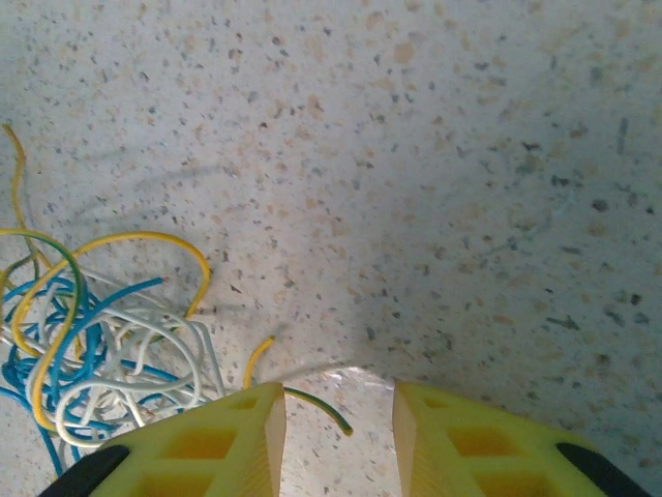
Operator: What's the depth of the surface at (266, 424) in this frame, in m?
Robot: The depth is 0.073 metres.
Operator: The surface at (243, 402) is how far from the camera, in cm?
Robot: It's roughly 8.1 centimetres from the lens.
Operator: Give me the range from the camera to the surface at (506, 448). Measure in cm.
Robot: Looks like 6.7 centimetres.
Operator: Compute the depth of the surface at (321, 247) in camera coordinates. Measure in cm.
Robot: Somewhere near 10.2 centimetres.
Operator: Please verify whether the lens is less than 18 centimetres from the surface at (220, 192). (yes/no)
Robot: Yes.
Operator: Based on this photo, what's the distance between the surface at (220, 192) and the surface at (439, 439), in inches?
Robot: Best guess: 3.4 inches.
